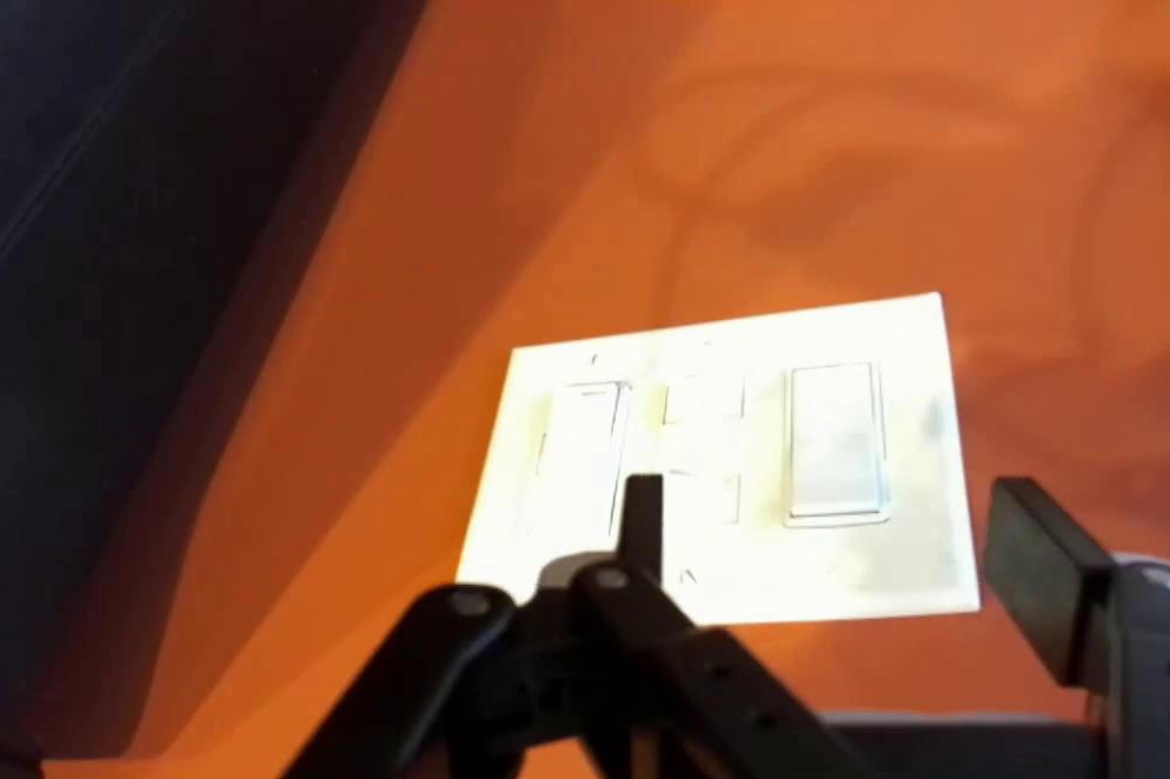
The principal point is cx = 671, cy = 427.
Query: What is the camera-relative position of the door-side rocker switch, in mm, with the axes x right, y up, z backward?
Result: (53, -5, -279)
